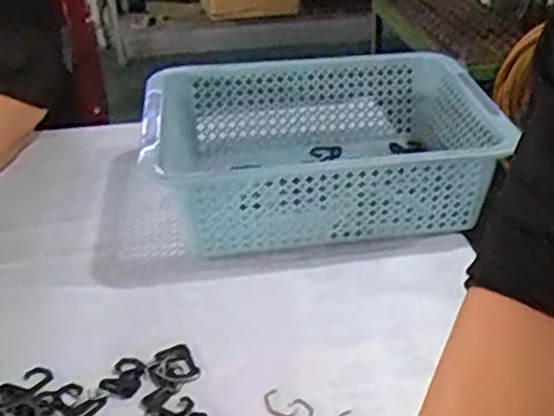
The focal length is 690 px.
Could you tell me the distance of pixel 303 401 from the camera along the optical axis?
57.1 cm

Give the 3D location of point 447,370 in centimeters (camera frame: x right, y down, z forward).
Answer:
(8.2, 7.9, 32.6)

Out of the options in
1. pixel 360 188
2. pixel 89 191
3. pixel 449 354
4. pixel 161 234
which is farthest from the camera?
pixel 89 191

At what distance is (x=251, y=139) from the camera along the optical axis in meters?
0.933

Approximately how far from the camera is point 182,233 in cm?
78.5

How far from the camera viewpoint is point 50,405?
0.575m

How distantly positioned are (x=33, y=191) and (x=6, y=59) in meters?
0.226

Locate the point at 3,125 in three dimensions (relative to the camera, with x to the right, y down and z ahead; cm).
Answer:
(-33.8, -10.2, 91.1)

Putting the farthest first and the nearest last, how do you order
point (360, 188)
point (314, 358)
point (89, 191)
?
point (89, 191), point (360, 188), point (314, 358)

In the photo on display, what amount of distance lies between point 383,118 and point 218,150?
0.747 ft

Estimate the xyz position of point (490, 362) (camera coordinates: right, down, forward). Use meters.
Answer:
(0.100, 0.073, 0.315)

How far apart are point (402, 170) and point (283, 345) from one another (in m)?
0.211

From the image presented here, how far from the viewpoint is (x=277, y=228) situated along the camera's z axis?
0.735m

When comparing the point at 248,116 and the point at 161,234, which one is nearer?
the point at 161,234

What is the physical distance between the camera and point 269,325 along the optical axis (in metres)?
0.655

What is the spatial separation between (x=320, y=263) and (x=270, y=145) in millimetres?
262

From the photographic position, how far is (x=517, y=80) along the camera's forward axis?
1471 millimetres

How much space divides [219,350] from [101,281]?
0.164 meters

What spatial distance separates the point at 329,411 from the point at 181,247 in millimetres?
283

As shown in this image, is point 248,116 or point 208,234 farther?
point 248,116

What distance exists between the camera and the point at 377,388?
57.2 centimetres

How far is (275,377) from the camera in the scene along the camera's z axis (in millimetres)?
595

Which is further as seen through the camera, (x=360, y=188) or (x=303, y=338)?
(x=360, y=188)
